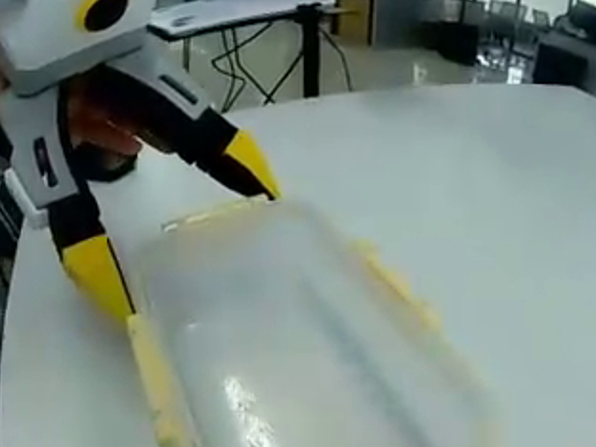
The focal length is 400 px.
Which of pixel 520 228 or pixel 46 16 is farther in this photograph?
pixel 520 228

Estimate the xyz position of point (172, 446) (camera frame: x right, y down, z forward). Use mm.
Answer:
(-44, 75, 118)

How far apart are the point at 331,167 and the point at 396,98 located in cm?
27.7

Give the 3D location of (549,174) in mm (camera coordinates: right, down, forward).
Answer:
(300, -66, 416)

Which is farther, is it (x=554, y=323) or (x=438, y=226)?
(x=438, y=226)

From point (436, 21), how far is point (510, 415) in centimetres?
544.5

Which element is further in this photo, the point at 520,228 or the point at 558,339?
the point at 520,228

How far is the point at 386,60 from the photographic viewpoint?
4.175 metres

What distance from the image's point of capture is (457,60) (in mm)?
4474

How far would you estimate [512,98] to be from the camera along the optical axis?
2.189 feet

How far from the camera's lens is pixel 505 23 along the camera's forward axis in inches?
177.00

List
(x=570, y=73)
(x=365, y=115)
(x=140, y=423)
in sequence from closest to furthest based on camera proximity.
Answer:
(x=140, y=423)
(x=365, y=115)
(x=570, y=73)

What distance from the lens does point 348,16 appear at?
14.958 feet

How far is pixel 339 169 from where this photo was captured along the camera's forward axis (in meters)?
0.412

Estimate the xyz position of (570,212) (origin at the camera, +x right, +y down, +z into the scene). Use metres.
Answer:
(0.279, -0.018, 0.348)

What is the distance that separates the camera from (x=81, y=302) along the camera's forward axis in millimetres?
265

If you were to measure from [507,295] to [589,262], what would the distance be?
4.31 inches

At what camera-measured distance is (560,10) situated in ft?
13.750

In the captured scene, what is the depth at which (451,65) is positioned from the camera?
421.7 cm

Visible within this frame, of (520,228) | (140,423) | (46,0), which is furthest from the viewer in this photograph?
(520,228)

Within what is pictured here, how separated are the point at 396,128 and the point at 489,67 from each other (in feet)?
15.524

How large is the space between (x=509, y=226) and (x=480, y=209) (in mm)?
34

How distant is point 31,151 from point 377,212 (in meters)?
0.271
